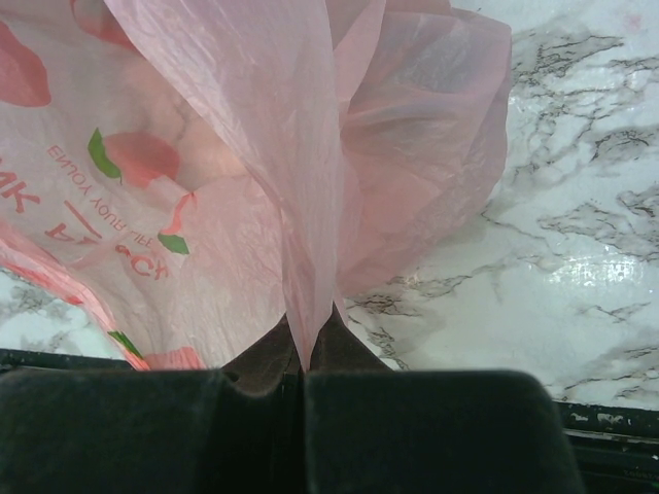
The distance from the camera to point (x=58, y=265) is 215 millimeters.
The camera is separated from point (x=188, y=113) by 293 millimeters.
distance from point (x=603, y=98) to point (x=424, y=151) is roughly 97 millimeters
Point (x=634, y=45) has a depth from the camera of 204 millimeters.
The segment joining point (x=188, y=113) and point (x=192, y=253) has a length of 121 millimeters.
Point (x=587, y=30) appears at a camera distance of 209 millimeters.
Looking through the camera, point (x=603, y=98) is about 213 millimeters away.
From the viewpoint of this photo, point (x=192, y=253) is 232 millimeters away.
